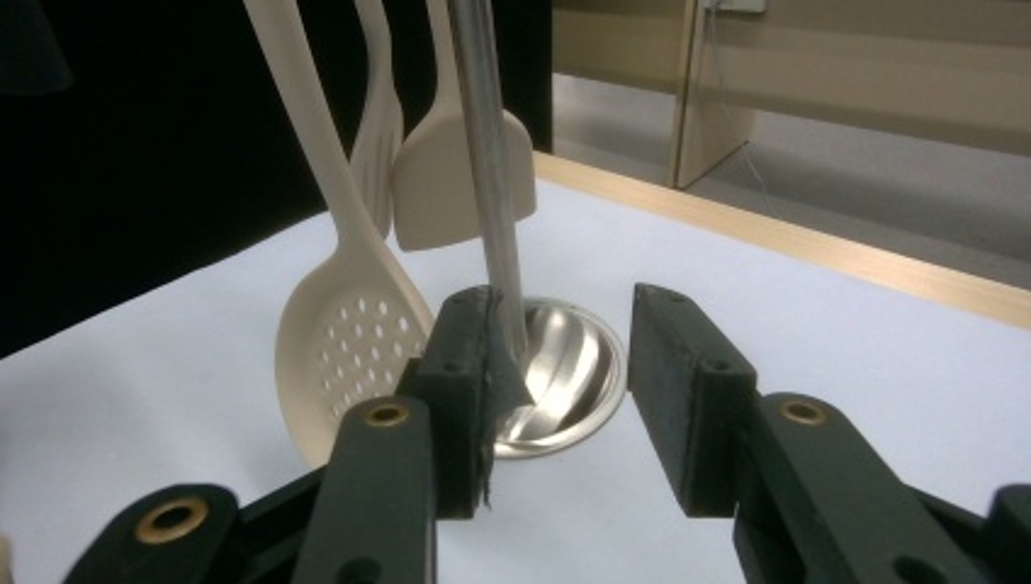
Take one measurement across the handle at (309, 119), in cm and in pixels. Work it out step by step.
Real size ≈ 1.2 cm
Edges: (292, 126), (329, 113)
Size in the image = sqrt((329 - 292)^2 + (126 - 113)^2) = 39 px
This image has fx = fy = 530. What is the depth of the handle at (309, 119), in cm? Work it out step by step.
Depth = focal length * real size / size in the image = 530 * 1.2 / 39 = 16.3 cm
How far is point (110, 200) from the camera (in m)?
0.807
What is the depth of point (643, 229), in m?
0.486
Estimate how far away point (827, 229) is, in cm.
165.4
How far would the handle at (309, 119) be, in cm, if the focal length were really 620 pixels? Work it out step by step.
Depth = focal length * real size / size in the image = 620 * 1.2 / 39 = 19.1 cm
